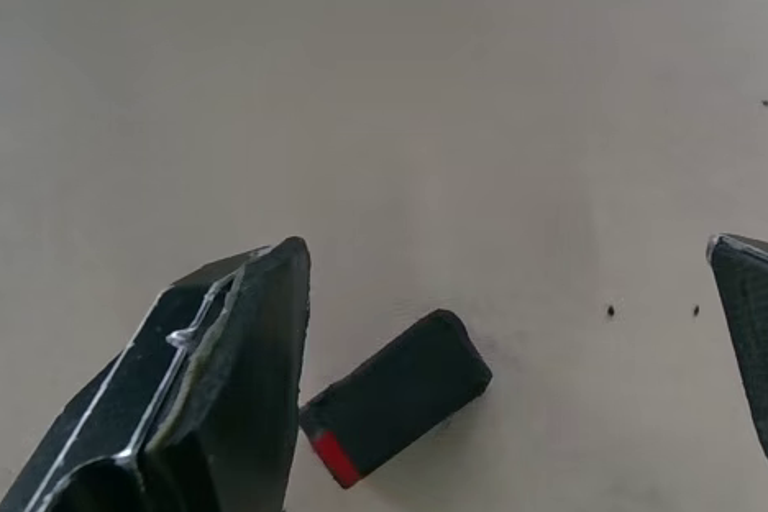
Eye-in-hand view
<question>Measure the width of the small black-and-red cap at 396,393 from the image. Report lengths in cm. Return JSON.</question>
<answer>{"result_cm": 1.6}</answer>
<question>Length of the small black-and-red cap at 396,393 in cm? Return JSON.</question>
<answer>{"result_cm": 3.3}</answer>
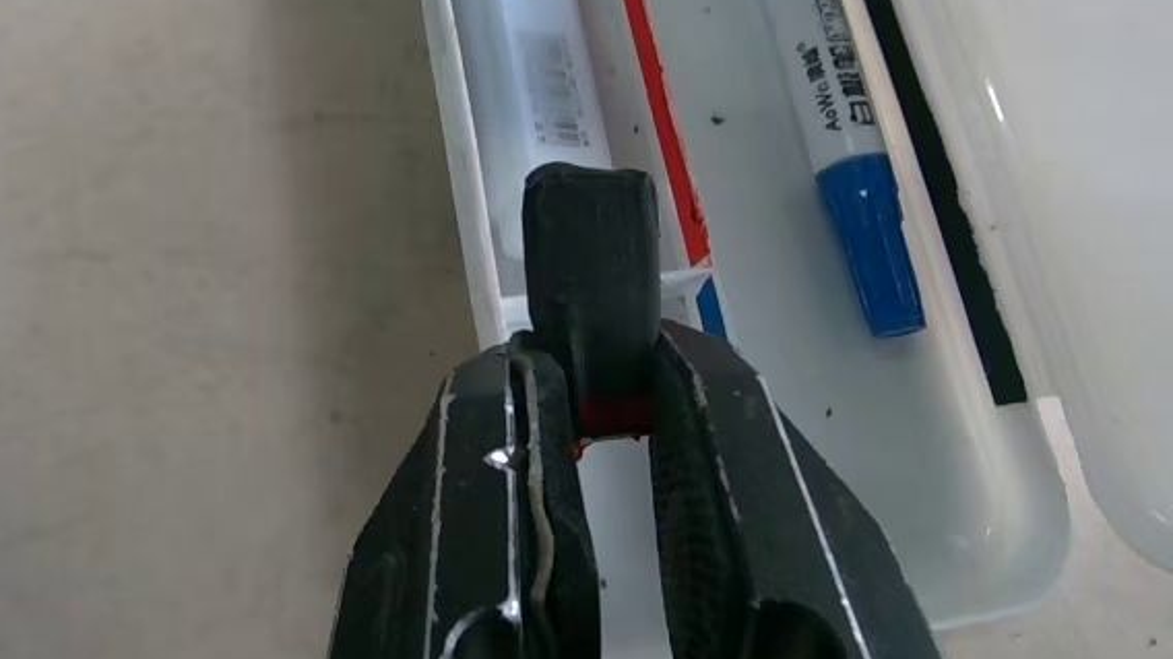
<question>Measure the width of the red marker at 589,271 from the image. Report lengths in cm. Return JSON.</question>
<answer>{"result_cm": 1.5}</answer>
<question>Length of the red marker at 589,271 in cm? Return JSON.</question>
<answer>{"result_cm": 3.1}</answer>
